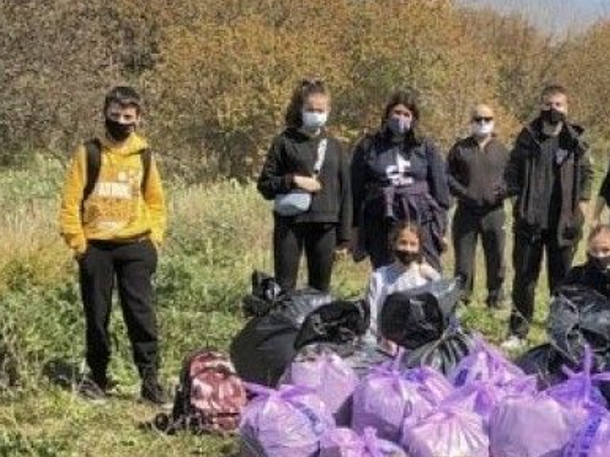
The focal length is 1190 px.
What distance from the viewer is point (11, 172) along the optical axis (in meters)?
21.6

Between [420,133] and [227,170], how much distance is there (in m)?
13.2

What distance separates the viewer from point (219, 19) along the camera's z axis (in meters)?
26.4

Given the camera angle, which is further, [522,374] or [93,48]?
[93,48]

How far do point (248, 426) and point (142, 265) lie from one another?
1.70 meters

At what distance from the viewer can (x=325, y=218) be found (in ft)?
24.9

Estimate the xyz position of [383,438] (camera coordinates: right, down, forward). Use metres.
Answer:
(0.34, 0.91, 5.10)

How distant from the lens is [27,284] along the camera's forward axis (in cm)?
936

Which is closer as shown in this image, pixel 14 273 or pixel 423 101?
pixel 14 273

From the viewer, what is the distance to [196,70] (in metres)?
21.7

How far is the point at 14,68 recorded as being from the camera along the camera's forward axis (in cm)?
2294

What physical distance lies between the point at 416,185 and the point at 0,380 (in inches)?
121

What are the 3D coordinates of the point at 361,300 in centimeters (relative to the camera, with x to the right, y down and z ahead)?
(32, 40, 657)

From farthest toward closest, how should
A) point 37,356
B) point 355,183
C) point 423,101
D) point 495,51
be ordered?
point 495,51
point 423,101
point 355,183
point 37,356

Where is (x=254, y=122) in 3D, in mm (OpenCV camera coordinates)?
(-857, -1858, 21199)

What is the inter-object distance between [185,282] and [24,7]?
592 inches

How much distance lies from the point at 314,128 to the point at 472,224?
2.03 m

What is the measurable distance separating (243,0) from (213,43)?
15.1 ft

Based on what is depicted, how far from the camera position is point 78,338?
24.6 feet

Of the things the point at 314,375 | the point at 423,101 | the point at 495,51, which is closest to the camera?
the point at 314,375

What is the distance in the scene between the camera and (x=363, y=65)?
73.7 feet

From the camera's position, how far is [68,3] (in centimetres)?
2501

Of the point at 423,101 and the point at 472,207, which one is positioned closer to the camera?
the point at 472,207
